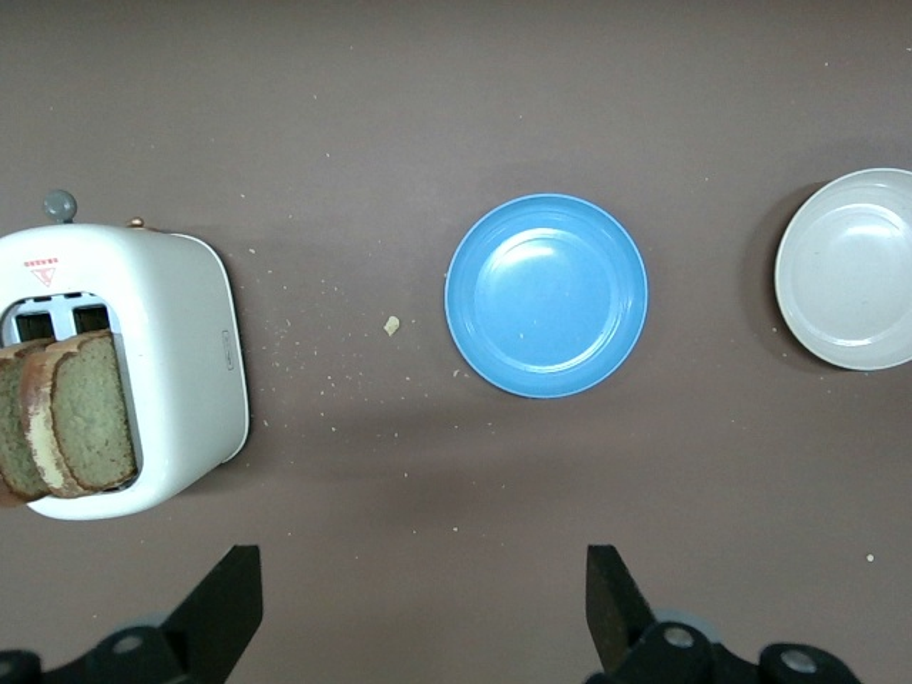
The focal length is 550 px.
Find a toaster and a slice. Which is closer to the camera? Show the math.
Toaster: at (153, 285), depth ≈ 41.3 cm
Slice: at (71, 392), depth ≈ 35.8 cm
Depths: 35.8 < 41.3
Closer: slice
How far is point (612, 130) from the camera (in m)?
0.546
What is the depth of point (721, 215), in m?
0.557
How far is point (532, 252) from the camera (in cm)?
54.7
